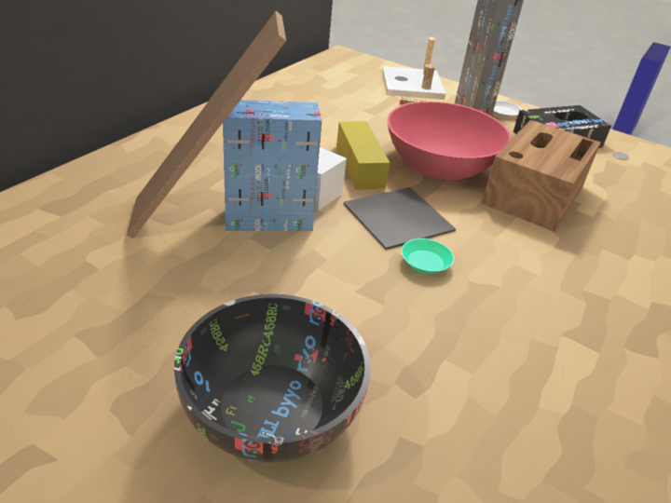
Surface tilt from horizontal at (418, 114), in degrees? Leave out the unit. 67
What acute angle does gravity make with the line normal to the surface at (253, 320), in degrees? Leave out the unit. 73
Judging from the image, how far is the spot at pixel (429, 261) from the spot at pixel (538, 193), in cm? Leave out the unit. 16.7
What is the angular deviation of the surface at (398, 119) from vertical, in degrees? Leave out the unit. 21
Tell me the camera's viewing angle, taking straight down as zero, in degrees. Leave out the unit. 52
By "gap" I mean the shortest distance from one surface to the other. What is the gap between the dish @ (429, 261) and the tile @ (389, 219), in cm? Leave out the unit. 1.2
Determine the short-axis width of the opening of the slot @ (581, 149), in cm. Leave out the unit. 1.4
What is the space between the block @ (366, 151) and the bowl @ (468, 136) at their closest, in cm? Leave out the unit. 1.7
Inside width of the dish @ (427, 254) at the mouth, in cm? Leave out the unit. 5.3
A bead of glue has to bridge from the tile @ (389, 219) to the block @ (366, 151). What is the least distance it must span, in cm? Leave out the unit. 1.3
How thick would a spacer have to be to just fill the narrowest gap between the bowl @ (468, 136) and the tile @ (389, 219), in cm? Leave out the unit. 2.7
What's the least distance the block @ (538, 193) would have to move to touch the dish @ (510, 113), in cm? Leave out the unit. 13.9
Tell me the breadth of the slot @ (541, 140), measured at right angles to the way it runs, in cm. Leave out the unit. 1.9
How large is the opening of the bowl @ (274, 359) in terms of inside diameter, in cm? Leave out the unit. 13.2
